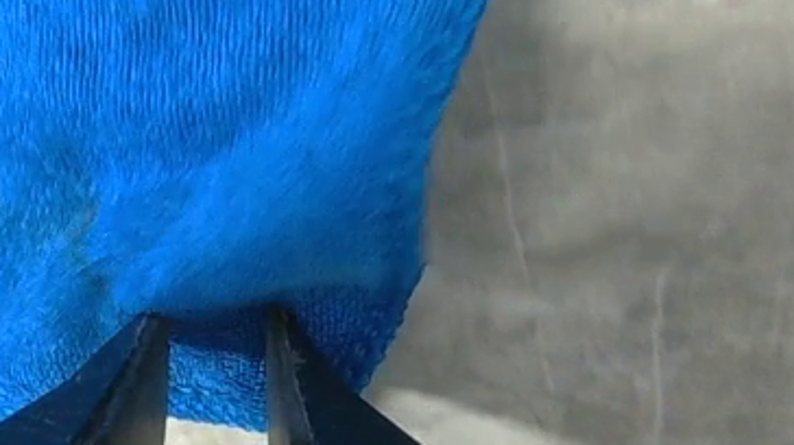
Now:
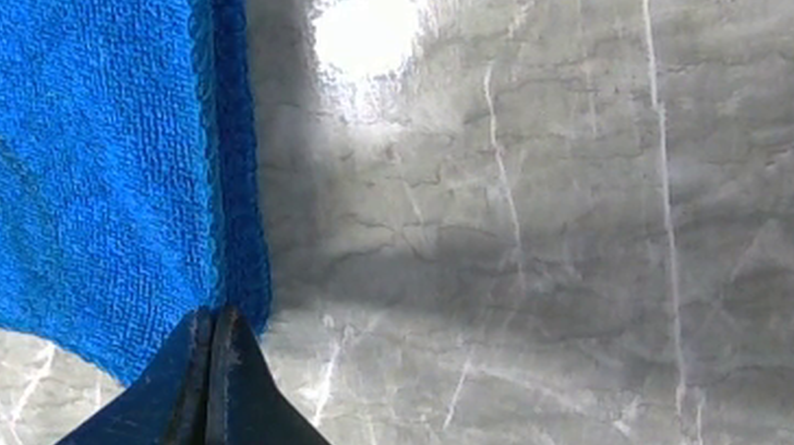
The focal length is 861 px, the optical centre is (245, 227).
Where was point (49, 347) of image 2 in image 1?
hidden
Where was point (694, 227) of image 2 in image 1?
out of view
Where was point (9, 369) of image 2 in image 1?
hidden
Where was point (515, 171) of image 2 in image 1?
[671, 368]
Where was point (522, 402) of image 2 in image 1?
out of view
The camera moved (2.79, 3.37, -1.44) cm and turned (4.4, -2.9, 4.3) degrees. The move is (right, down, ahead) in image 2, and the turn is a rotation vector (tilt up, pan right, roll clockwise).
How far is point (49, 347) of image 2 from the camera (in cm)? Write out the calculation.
Same point in image 1: hidden, so can't triangulate
Depth ≈ 20.1 cm
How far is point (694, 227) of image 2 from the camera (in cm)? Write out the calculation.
Same point in image 1: out of view, so can't triangulate
Depth ≈ 12.6 cm
